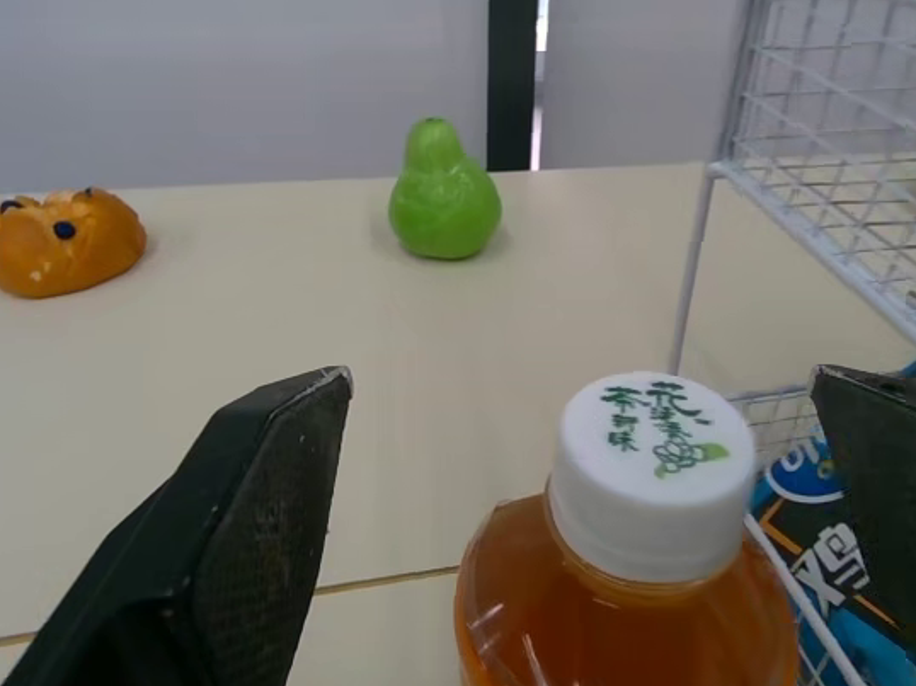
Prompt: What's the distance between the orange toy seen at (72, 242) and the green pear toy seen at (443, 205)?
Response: I'd say 8.6 inches.

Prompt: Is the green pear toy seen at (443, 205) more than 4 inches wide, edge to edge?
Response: no

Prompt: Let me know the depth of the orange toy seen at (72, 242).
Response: About 15.3 inches from the camera.

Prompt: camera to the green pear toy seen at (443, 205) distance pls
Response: Approximately 16.5 inches.

